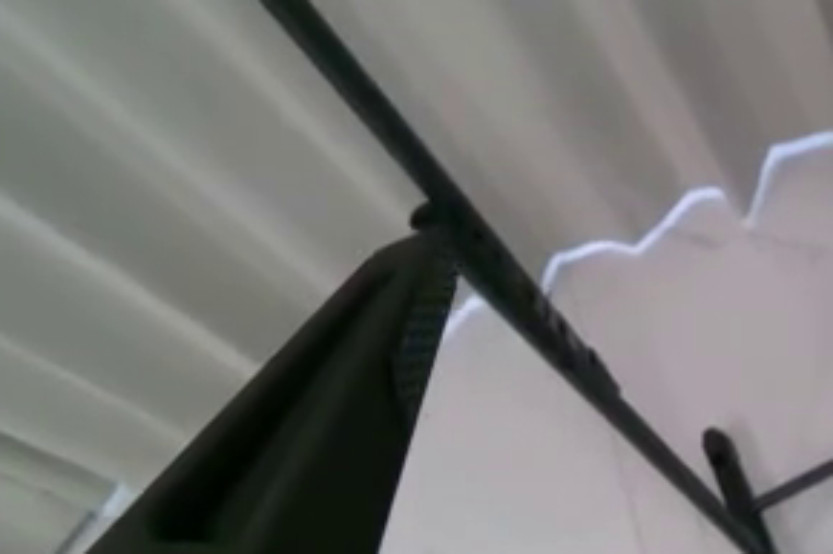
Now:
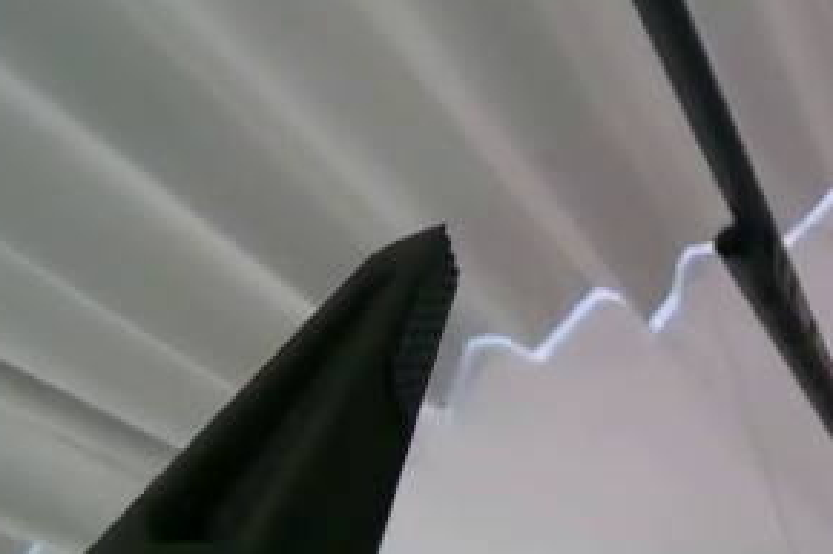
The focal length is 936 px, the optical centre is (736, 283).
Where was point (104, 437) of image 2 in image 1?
[1, 457]
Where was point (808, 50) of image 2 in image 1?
[636, 65]
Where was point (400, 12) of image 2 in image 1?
[244, 45]
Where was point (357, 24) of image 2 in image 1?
[205, 57]
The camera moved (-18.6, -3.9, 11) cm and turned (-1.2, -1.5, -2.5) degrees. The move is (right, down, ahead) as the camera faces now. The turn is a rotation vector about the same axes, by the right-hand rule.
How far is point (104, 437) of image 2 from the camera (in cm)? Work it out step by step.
Same point in image 1: (1, 457)
Lens distortion: too large to triangulate
Depth ~ 133.2 cm
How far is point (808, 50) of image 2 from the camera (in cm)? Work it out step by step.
Same point in image 1: (636, 65)
Lens distortion: small
Corrected for the turn = (636, 65) rotated by (1.2, 1.5, 2.5) degrees = (670, 41)
Parallax in x = 670 - 808 = -138 px
Pixels from centre = 670 - 736 = -66 px
Depth = (focal length * move right - pixels from centre * move ahead) / parallax = (936 * (-18.6) - (-66) * 11) / (-138) = (-17409.6 - (-726)) / (-138) = -16683.6 / (-138) = 120.9 cm
